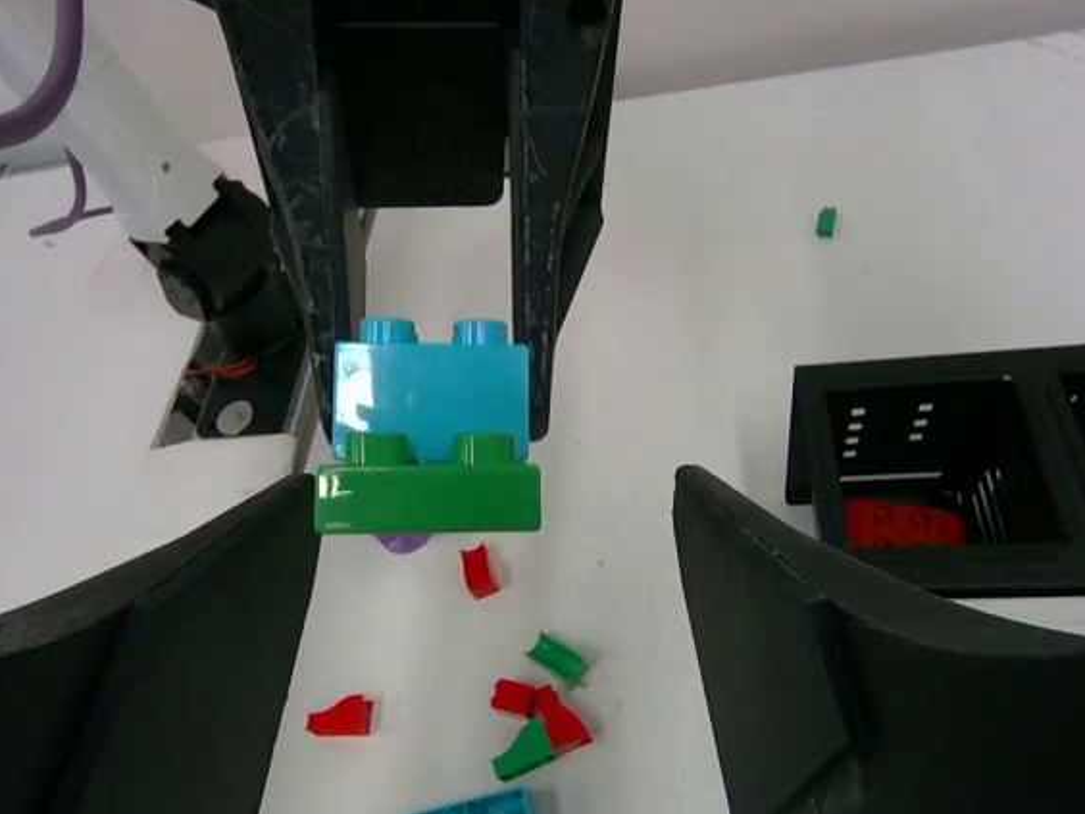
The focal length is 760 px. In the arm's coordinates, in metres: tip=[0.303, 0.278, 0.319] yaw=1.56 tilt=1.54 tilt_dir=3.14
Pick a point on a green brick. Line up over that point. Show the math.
Green brick: at (379, 493)
Spot straight below the gripper: (496, 486)
Offset right in the picture ≈ -0.009 m
Offset up in the picture ≈ -0.021 m
Picture right, in the arm's axes = (cos(yaw), sin(yaw)) = (cos(1.56), sin(1.56)) = (0.011, 1.000)
Picture up, in the arm's axes = (-sin(yaw), cos(yaw)) = (-1.000, 0.011)
Move = offset right · picture right + offset up · picture up = -0.009 · (0.011, 1.000) + (-0.021) · (-1.000, 0.011) = (0.021, -0.009) m
Goal = tip + move = (0.303, 0.278) + (0.021, -0.009) = (0.324, 0.269) m
Distance to move = √(0.021² + (-0.009)²) = 0.023 m
Lined up before moving (within 0.02 m)? 0.023 ≥ 0.02, so no
